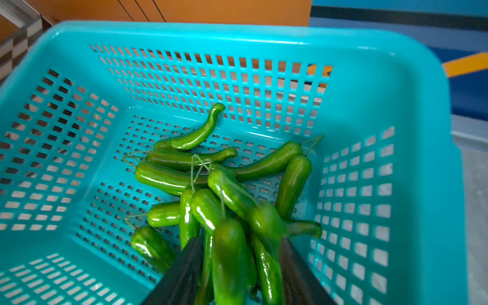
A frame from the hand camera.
What lateral correction lines the TCP up with the pepper located at [183, 142]? A rough figure will do. Write numbers in words.
Answer: left seven centimetres
Give the lateral move that would center the gripper on the teal basket located at [109, 87]. A rough figure will do. Write numbers in words.
Answer: left eighteen centimetres
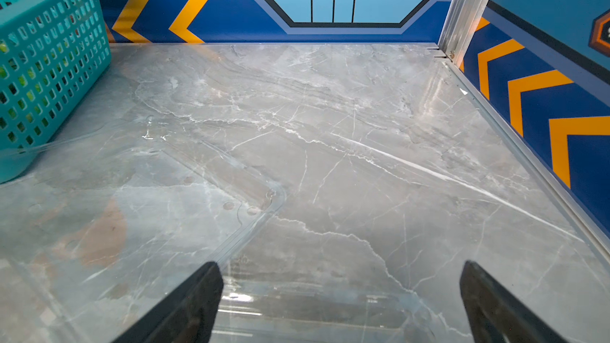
What lateral correction lines the TCP up with the teal basket located at [54, 42]? A rough figure will do. Write numbers in words.
Answer: left twenty-six centimetres
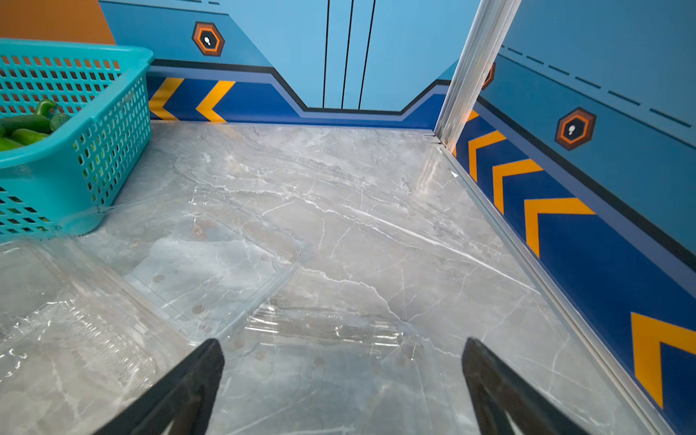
What lateral correction lines the TCP up with the container located at [88, 346]? A rough figure will do. Write numbers in words.
Answer: left nineteen centimetres
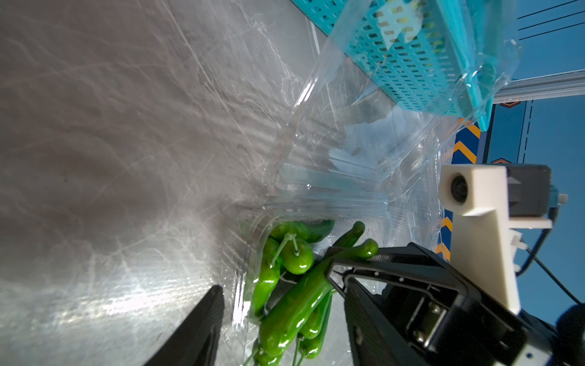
What lateral correction lines the TCP up with the teal perforated plastic basket located at [409, 48]? A rough figure will do. Write numbers in words.
Answer: right ten centimetres
